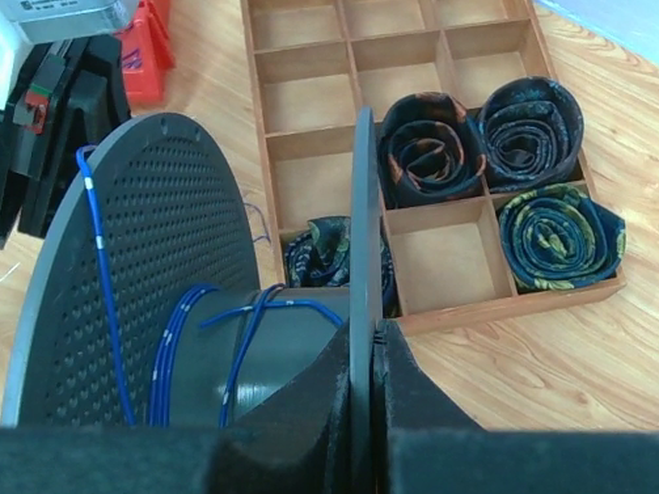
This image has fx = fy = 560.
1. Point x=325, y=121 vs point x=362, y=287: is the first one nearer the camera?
nope
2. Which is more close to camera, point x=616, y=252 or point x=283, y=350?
point x=283, y=350
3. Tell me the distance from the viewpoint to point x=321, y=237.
approx. 417 mm
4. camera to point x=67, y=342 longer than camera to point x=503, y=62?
nope
